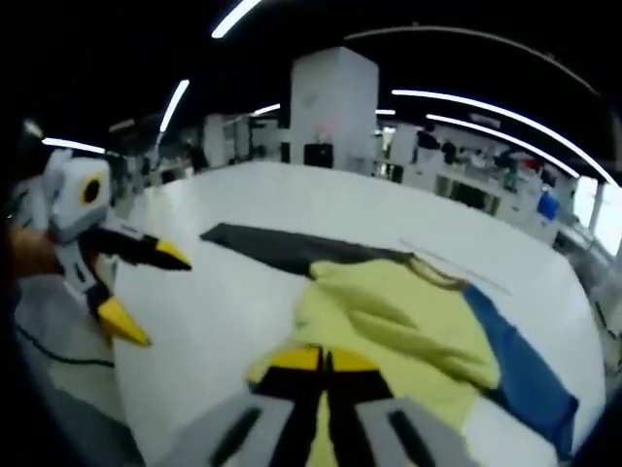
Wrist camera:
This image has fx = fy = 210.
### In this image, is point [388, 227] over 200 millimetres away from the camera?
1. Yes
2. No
1

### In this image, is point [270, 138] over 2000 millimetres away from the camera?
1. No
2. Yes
2

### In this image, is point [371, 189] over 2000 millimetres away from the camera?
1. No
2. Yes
1

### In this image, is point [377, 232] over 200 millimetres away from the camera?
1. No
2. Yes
2

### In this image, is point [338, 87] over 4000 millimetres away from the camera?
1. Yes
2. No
2

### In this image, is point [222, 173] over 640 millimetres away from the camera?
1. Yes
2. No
1

